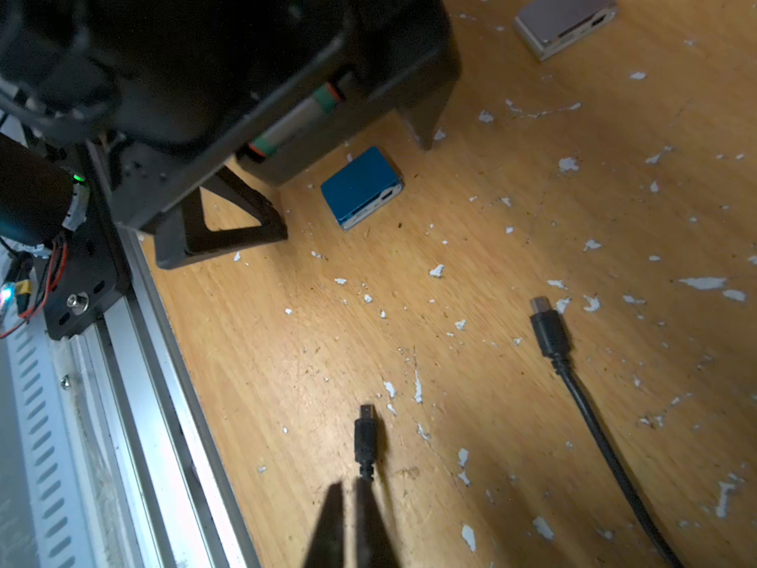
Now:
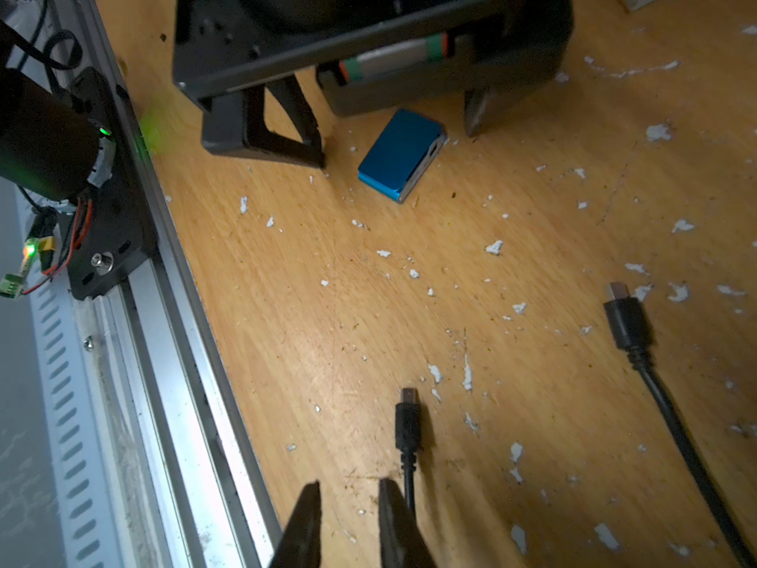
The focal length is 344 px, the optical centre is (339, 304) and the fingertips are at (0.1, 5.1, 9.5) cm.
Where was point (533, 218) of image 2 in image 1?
[469, 243]
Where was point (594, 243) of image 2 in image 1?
[520, 263]
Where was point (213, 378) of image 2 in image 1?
[187, 408]
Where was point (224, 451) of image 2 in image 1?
[198, 477]
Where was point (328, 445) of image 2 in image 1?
[296, 464]
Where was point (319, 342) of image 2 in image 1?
[285, 367]
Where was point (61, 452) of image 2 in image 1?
[39, 491]
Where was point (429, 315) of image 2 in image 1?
[382, 335]
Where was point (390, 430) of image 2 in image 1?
[351, 445]
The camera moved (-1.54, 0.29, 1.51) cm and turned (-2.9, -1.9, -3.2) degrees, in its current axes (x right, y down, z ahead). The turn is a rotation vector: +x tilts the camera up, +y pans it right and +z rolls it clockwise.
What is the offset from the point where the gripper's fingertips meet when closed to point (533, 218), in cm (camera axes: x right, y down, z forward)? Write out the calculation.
Same point in image 1: (469, 243)
Lens distortion: small
With the camera's turn undone = (469, 243) rotated by (2.9, 1.9, 3.2) degrees = (487, 232)
Parallax in x = 487 - 533 = -46 px
Pixels from centre = 487 - 339 = 148 px
Depth = (focal length * move right - pixels from centre * move ahead) / parallax = (344 * (-1.54) - 148 * 1.51) / (-46) = (-529.76 - 223.48) / (-46) = -753.24 / (-46) = 16.4 cm
Right of the camera: about 9.2 cm
Down from the camera: about -3.8 cm
Offset = (right, down, depth) - fingertips = (9.2, -3.8, 16.4) - (0.1, 5.1, 9.5) = (9.1, -8.9, 6.9) cm
Between the fingers? no
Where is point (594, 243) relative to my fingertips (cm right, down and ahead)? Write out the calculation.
Same point in image 1: (520, 263)
Lens distortion: small
With the camera's turn undone = (520, 263) rotated by (2.9, 1.9, 3.2) degrees = (539, 255)
Parallax in x = 539 - 594 = -55 px
Pixels from centre = 539 - 339 = 200 px
Depth = (focal length * move right - pixels from centre * move ahead) / parallax = (344 * (-1.54) - 200 * 1.51) / (-55) = (-529.76 - 302) / (-55) = -831.76 / (-55) = 15.1 cm
Right of the camera: about 11.2 cm
Down from the camera: about -2.5 cm
Offset = (right, down, depth) - fingertips = (11.2, -2.5, 15.1) - (0.1, 5.1, 9.5) = (11.1, -7.6, 5.6) cm
Between the fingers? no
